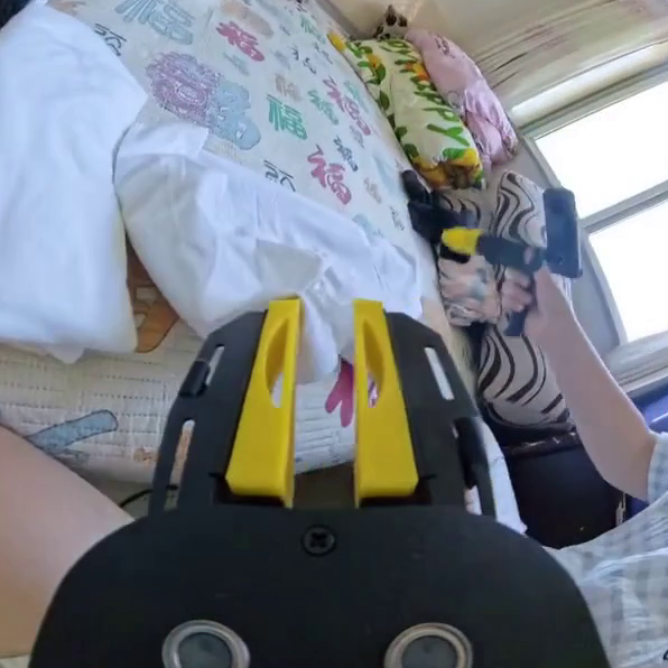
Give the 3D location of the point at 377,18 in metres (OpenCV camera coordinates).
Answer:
(0.353, -2.378, 1.622)

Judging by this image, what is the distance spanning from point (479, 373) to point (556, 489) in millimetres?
471

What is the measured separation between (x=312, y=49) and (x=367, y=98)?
16.56 inches

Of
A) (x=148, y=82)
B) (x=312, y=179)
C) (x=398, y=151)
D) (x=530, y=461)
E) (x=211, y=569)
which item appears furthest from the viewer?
(x=398, y=151)

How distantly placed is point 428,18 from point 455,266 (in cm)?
227.4

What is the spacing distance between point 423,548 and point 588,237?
7.576 ft

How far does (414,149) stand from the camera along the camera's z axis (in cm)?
134.9

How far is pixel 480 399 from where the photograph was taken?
3.204 feet

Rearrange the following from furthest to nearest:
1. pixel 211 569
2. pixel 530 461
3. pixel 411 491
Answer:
pixel 530 461 → pixel 411 491 → pixel 211 569

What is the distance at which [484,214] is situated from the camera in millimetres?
1447

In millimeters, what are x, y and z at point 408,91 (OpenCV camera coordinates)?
(415, -1290, 1353)

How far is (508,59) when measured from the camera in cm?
148.1

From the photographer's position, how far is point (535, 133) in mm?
1778

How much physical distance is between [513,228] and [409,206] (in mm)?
522

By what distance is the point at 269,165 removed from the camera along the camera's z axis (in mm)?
498

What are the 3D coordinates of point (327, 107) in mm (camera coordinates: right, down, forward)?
(-16, -672, 787)

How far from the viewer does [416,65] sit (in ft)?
4.66

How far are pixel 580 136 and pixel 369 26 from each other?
182.4cm

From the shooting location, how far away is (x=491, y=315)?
3.419 ft

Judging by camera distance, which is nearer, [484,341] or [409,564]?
[409,564]

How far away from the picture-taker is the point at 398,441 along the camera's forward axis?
7.4 centimetres

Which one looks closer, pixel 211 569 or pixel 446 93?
pixel 211 569

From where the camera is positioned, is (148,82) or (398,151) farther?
(398,151)
